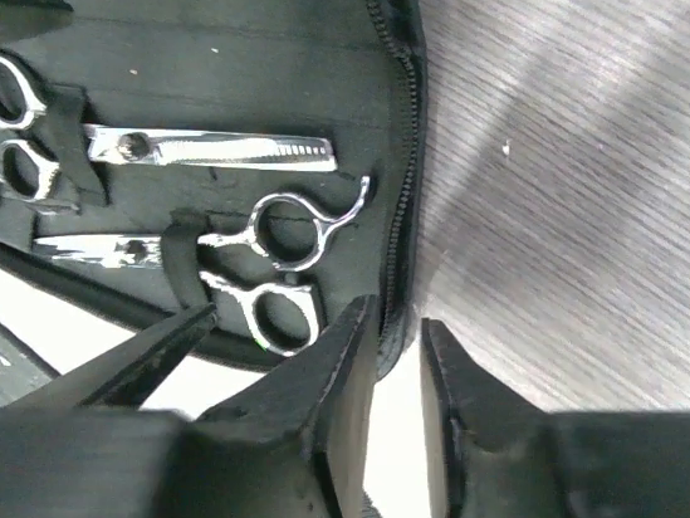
From the camera, how far is the spot at pixel (201, 283), in m? Number only.
0.189
How far is the spot at pixel (265, 419) from where the picture was taken, in m? Number only.
0.079
Which object lies further away from the lens, the spot at pixel (299, 214) or the spot at pixel (508, 404)?
spot at pixel (299, 214)
